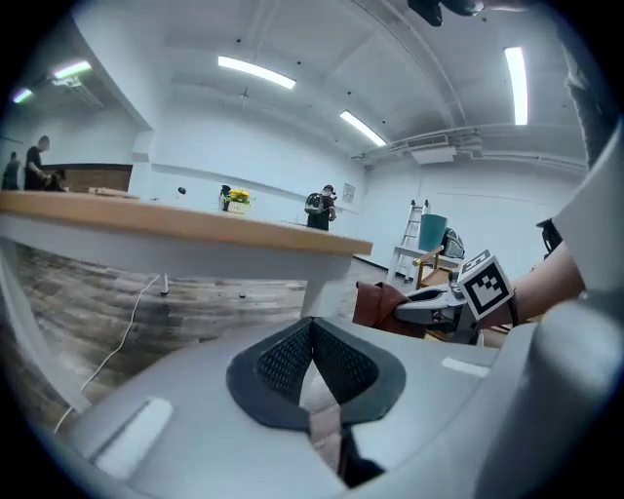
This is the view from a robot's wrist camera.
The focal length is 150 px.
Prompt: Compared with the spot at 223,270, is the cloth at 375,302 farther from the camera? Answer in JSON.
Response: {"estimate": true}

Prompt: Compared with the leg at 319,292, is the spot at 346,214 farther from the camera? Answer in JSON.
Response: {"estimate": true}

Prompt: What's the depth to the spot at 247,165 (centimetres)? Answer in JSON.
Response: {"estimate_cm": 276.9}

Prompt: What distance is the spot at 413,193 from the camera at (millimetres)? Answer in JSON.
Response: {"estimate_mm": 3149}

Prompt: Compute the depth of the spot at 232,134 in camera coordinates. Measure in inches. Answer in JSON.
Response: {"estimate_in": 95.1}

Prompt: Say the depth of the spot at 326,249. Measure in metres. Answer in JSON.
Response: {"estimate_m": 0.203}

